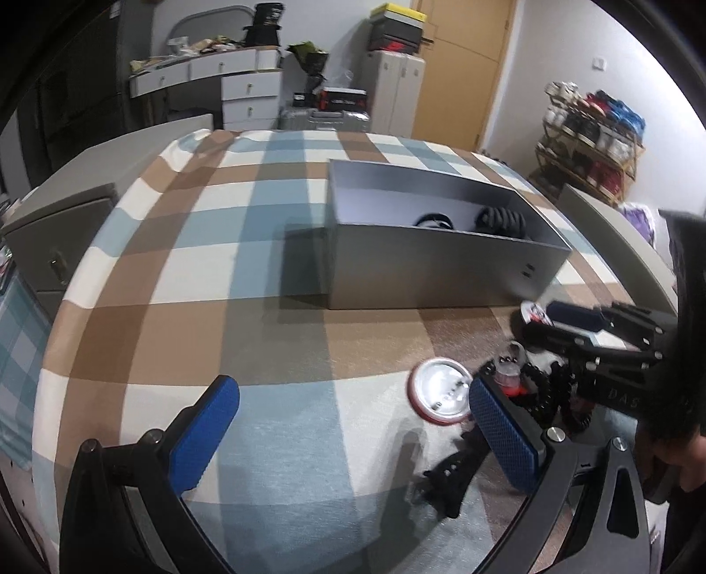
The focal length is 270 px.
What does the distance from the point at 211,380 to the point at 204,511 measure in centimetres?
7.2

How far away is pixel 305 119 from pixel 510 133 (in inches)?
67.81

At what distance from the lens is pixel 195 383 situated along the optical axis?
4.95 inches

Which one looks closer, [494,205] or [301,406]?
[301,406]

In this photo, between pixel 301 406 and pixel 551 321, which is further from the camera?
pixel 551 321

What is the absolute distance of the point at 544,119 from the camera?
1.044 m

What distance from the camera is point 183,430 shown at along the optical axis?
0.209 ft

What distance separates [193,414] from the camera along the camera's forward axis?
0.072 metres

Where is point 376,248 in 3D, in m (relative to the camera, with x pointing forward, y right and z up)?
(0.140, 0.012, 0.028)

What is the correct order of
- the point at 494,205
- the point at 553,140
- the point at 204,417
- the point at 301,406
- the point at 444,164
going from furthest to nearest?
1. the point at 553,140
2. the point at 444,164
3. the point at 494,205
4. the point at 301,406
5. the point at 204,417

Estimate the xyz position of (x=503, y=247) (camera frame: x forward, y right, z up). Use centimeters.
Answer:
(14.7, 9.3, 3.3)

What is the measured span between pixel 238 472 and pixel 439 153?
56.5 centimetres

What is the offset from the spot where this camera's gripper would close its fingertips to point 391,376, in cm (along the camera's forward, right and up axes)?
(1.6, 2.1, -0.7)

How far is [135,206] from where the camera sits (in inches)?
8.62

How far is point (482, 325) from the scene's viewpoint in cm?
18.0

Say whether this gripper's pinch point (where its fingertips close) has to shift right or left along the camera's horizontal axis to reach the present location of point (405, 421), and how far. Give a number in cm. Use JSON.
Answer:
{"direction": "right", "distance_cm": 2.7}

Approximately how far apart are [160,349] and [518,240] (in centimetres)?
23.1

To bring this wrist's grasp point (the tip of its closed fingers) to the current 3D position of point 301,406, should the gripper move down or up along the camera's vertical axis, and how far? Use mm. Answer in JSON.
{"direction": "down", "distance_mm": 18}

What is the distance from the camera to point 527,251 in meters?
0.151

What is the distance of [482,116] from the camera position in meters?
1.785

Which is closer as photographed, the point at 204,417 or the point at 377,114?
the point at 204,417

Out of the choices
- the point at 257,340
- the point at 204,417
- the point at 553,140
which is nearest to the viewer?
the point at 204,417

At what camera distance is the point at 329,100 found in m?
1.086

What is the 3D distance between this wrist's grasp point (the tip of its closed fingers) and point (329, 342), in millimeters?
31

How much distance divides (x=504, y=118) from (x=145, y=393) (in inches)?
105.15

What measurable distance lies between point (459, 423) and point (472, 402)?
0.037 meters

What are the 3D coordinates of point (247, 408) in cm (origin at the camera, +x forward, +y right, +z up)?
(12.3, -5.4, -5.4)
